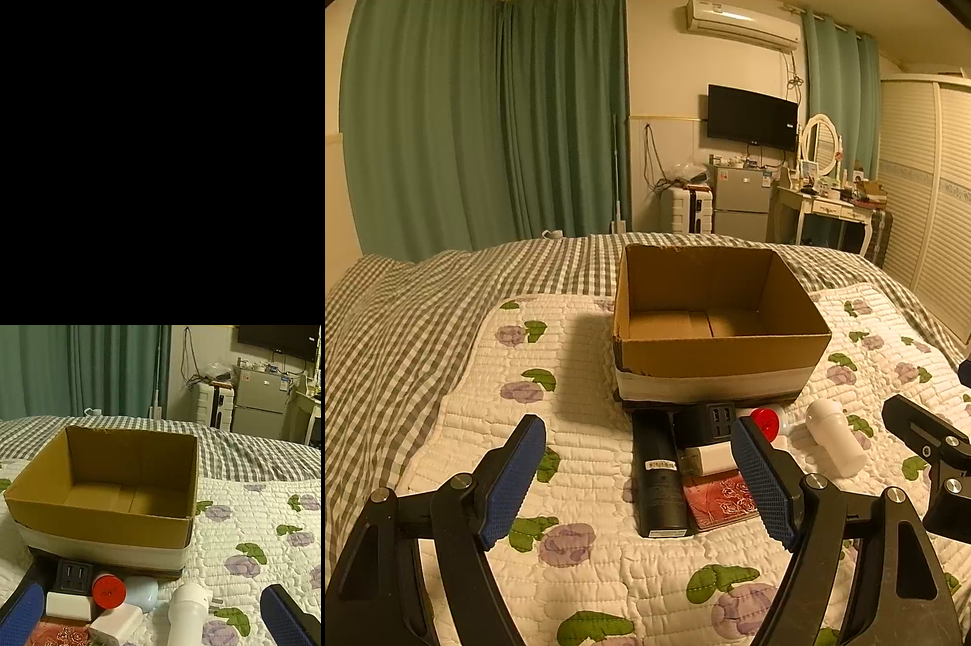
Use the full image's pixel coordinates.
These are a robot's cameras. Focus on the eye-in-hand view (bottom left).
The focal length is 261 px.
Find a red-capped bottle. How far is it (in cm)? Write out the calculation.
Location: (108, 592)
Endpoints: (91, 592), (126, 592)
Size in pixels = 126 - 91 = 35 px
True size ≈ 3.7 cm
Depth = focal length * true size / size in pixels = 261 * 3.7 / 35 = 27.6 cm
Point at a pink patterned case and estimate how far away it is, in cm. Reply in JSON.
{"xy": [57, 640], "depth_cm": 23.5}
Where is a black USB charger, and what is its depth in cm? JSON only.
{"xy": [72, 575], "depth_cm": 27.6}
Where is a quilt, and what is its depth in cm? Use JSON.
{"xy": [280, 562], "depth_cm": 33.2}
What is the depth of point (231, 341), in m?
1.802
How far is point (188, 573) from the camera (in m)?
0.334
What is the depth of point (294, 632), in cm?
7.3
